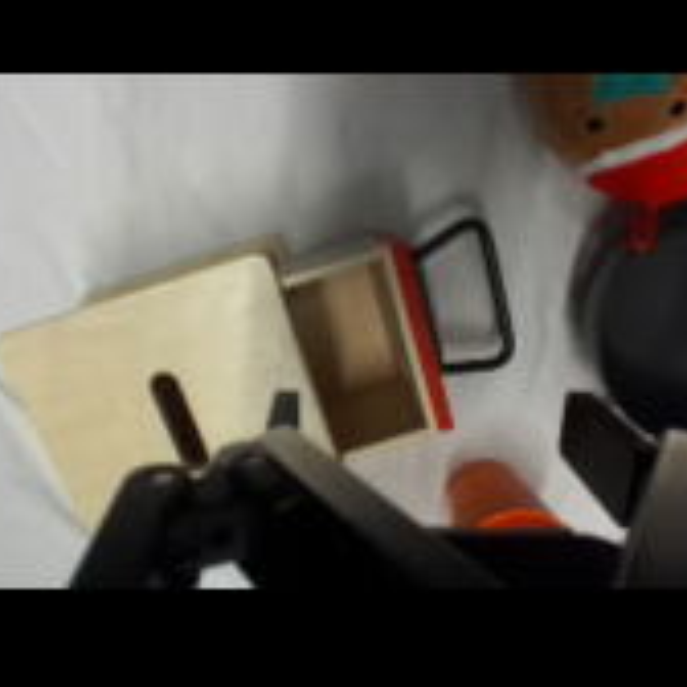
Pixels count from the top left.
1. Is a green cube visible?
No
